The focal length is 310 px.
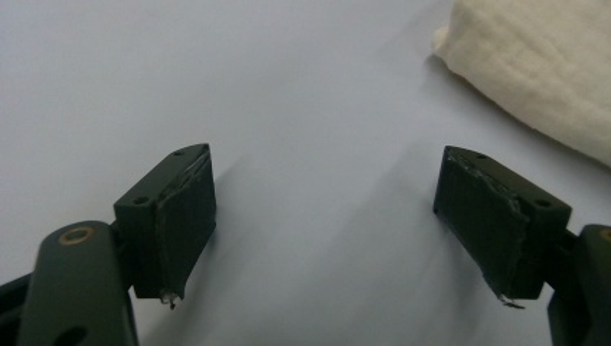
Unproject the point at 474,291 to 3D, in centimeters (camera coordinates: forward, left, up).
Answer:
(9.4, -5.1, -3.6)

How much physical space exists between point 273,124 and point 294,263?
0.052 meters

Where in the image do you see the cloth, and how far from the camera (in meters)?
(541, 65), 0.124 meters

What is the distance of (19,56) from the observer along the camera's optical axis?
0.433ft

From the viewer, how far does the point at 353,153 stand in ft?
0.376

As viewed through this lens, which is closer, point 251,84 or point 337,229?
point 337,229

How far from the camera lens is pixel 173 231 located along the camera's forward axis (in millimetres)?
69

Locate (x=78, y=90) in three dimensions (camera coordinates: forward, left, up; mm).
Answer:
(125, 92, 34)

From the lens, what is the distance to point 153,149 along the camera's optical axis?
11.4 centimetres

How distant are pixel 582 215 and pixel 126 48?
188 mm

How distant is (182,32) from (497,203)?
0.460 ft

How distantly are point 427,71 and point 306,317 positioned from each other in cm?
10.8

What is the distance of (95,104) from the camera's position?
0.401 ft

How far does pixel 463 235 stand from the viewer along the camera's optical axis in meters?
0.081

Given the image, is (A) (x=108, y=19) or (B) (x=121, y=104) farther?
(A) (x=108, y=19)

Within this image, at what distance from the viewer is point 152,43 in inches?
5.37

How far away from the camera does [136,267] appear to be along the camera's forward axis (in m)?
0.066

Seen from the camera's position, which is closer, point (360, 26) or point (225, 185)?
point (225, 185)
